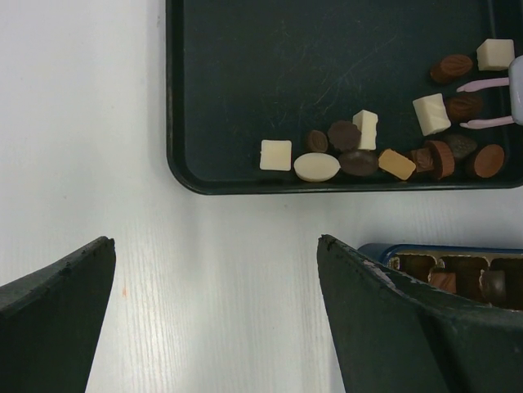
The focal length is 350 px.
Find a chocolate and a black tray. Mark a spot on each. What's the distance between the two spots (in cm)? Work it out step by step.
Chocolate: pixel (358, 155), depth ≈ 31.7 cm
Black tray: pixel (178, 98), depth ≈ 33.2 cm
Difference in the image plane ≈ 17.3 cm
Depth difference = 33.2 - 31.7 = 1.5 cm
Straight-line distance = √(difference in the image plane² + depth difference²) = √(17.3² + 1.5²) = 17.4 cm
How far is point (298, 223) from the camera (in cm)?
32.9
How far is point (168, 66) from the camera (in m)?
0.32
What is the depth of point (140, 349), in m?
0.31
